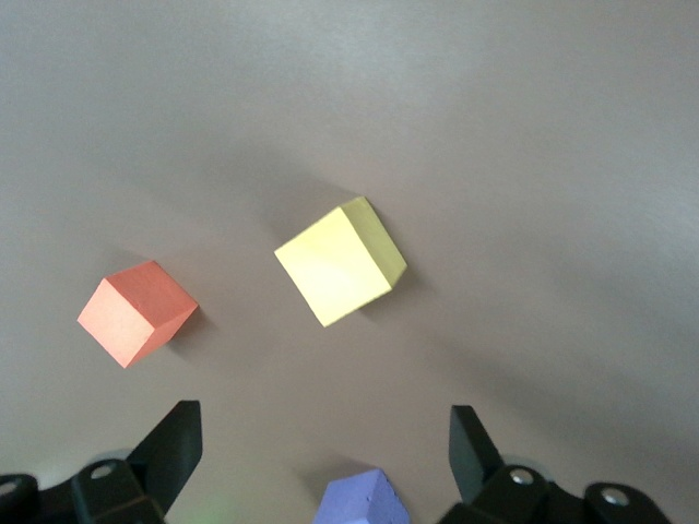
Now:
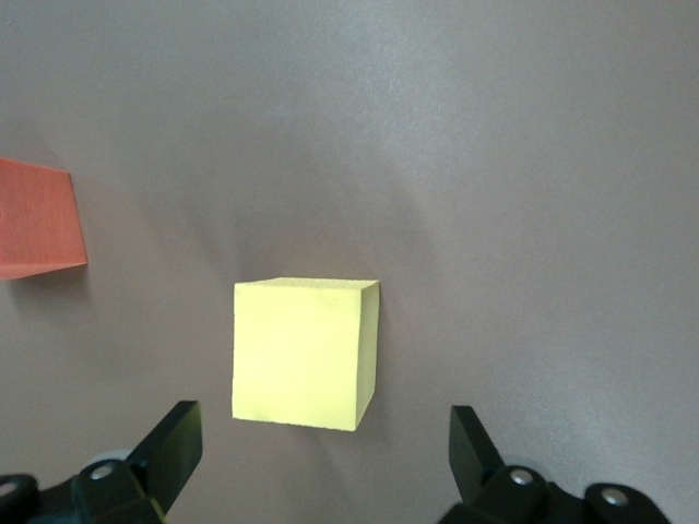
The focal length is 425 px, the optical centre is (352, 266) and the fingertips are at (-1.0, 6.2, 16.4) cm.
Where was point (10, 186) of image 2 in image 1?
[131, 286]
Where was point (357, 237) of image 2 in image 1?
[333, 178]
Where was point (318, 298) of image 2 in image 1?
[322, 227]
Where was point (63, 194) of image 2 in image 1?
[159, 273]
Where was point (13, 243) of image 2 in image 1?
[153, 314]
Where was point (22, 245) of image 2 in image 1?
[158, 312]
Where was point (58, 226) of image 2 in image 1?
[168, 292]
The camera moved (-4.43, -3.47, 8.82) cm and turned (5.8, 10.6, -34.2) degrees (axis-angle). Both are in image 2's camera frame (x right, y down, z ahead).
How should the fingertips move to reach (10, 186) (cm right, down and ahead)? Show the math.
Match in image 1: (131, 286)
Lens distortion: small
With the camera's turn undone = (131, 286) rotated by (-5.8, -10.6, 34.2) degrees = (44, 164)
Disparity in x = 44 - 10 = 34 px
Pixels from centre = 44 - 352 = -308 px
Depth = (focal length × move right - pixels from centre × move ahead) / disparity = (425 × (-4.43) - (-308) × 8.82) / 34 = (-1882.75 - (-2716.56)) / 34 = 833.81 / 34 = 24.5 cm
Right of the camera ≈ -20.0 cm
Down from the camera ≈ -4.7 cm
From the fingertips = (right, down, depth) - fingertips = (-20.0, -4.7, 24.5) - (-1.0, 6.2, 16.4) = (-19.0, -10.9, 8.1) cm
Between the fingers? no
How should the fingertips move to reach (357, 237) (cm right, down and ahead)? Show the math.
Match in image 1: (333, 178)
Lens distortion: small
With the camera's turn undone = (333, 178) rotated by (-5.8, -10.6, 34.2) degrees = (299, 201)
Disparity in x = 299 - 357 = -58 px
Pixels from centre = 299 - 352 = -53 px
Depth = (focal length × move right - pixels from centre × move ahead) / disparity = (425 × (-4.43) - (-53) × 8.82) / (-58) = (-1882.75 - (-467.46)) / (-58) = -1415.29 / (-58) = 24.4 cm
Right of the camera = (x - centre x) × depth / focal length = (357 - 352) × 24.4 / 425 = 0.3 cm
Down from the camera = (y - centre y) × depth / focal length = (237 - 266) × 24.4 / 425 = -1.7 cm
From the fingertips = (right, down, depth) - fingertips = (0.3, -1.7, 24.4) - (-1.0, 6.2, 16.4) = (1.3, -7.9, 8.0) cm
Between the fingers? no
